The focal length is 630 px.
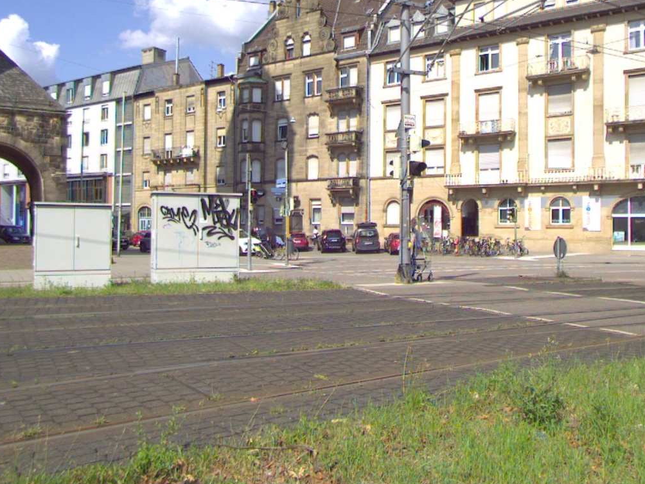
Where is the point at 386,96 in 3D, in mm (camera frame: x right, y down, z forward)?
(5163, -11277, 50550)

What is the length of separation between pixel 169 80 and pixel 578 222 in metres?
49.8

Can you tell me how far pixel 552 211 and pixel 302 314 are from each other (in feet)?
141

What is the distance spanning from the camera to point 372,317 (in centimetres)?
973

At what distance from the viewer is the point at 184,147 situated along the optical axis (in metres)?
62.4

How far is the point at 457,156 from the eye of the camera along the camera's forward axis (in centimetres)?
4722

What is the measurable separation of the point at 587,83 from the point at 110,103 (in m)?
51.7

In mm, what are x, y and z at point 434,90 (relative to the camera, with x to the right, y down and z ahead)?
(8611, -11148, 48107)

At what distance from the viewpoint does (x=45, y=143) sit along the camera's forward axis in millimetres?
30172

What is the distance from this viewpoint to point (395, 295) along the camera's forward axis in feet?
40.7

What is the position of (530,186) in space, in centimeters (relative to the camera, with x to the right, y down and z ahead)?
(1451, -370, 4406)

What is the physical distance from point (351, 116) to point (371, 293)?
4149cm

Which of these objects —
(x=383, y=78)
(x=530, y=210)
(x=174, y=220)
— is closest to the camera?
(x=174, y=220)

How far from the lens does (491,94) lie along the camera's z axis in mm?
45811

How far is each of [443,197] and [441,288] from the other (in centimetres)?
3454

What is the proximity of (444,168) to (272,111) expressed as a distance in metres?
18.2

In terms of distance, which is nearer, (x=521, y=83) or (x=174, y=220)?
(x=174, y=220)

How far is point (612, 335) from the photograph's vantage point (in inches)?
326

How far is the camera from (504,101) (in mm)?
45053

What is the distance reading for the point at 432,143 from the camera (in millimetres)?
48567

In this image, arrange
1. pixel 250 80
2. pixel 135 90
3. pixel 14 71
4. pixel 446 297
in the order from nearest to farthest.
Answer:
pixel 446 297 → pixel 14 71 → pixel 250 80 → pixel 135 90

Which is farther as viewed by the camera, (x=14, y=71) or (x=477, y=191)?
(x=477, y=191)

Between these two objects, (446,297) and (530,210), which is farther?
(530,210)
